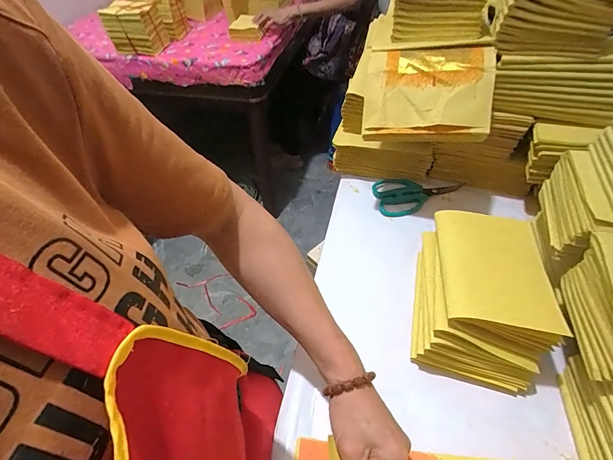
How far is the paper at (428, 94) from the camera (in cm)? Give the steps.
Edges: (364, 95), (493, 95)
True size ~ 17.3 cm
Apparent size = 493 - 364 = 129 px
Focal length ~ 340 px
Depth = focal length * true size / apparent size = 340 * 17.3 / 129 = 45.6 cm
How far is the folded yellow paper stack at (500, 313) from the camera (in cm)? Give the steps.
Edges: (497, 216), (497, 388)
True size ~ 19.9 cm
Apparent size = 388 - 216 = 172 px
Depth = focal length * true size / apparent size = 340 * 19.9 / 172 = 39.3 cm
